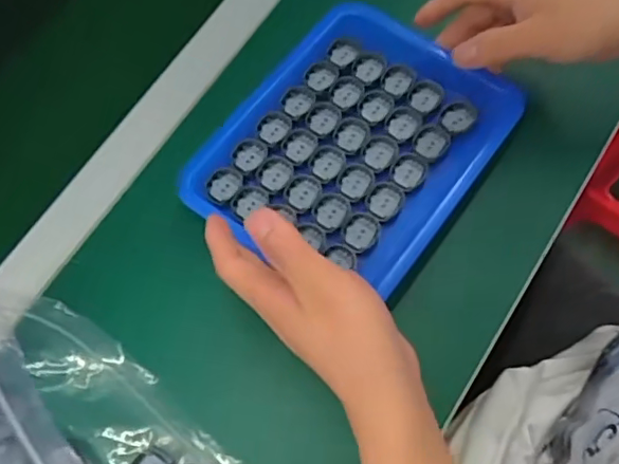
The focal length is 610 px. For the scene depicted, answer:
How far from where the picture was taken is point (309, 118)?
47.1cm

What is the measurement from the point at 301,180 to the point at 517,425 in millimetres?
257

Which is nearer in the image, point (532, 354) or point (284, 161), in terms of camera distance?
point (284, 161)

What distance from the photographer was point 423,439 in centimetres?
31.7

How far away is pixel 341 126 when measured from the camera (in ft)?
1.525

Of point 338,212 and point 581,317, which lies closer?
point 338,212

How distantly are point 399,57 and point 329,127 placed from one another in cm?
7.9

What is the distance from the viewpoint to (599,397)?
0.407 meters

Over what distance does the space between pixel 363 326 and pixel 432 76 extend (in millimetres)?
248

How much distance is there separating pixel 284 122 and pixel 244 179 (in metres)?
0.055

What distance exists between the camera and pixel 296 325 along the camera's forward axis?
31.9cm

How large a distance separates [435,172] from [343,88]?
0.328 ft

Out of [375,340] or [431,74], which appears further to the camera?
[431,74]

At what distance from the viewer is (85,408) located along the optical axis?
1.405ft

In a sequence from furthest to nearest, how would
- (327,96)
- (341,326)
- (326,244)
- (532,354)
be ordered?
(532,354) → (327,96) → (326,244) → (341,326)

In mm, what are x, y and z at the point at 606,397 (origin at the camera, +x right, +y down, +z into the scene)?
(194, 109, 401)

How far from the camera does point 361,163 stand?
0.451m

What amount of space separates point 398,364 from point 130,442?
21.2cm

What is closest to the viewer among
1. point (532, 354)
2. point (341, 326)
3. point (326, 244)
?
point (341, 326)

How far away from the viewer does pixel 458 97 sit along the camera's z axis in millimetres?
462

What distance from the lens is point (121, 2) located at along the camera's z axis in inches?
26.28

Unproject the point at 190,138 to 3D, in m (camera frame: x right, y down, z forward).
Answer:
(-0.095, -0.075, 0.494)

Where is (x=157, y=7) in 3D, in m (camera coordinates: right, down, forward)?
(-0.168, -0.248, 0.677)
